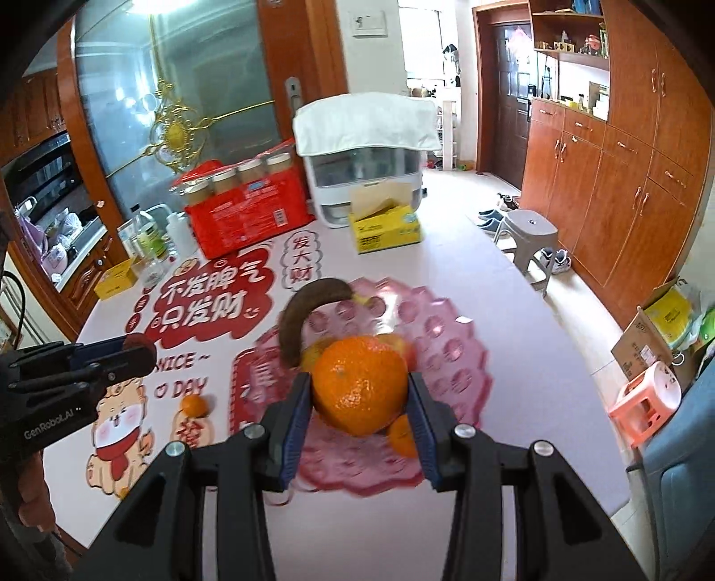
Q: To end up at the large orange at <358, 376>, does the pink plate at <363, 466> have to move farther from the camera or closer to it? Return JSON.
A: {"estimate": "closer"}
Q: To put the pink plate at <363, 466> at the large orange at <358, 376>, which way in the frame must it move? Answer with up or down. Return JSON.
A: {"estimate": "up"}
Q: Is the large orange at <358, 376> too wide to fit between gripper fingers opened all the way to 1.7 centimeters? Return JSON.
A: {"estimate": true}
